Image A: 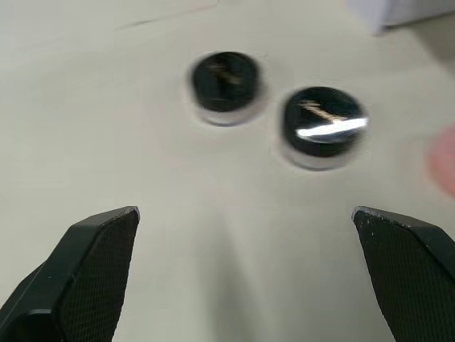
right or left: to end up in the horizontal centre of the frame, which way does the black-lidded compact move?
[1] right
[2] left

2

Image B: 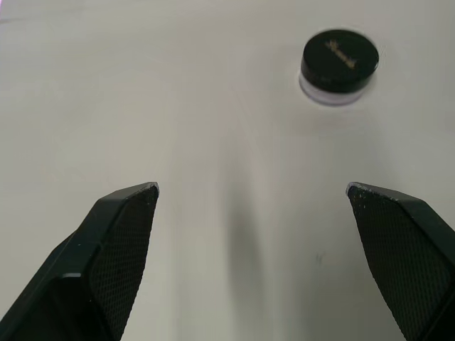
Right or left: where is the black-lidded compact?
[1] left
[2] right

2

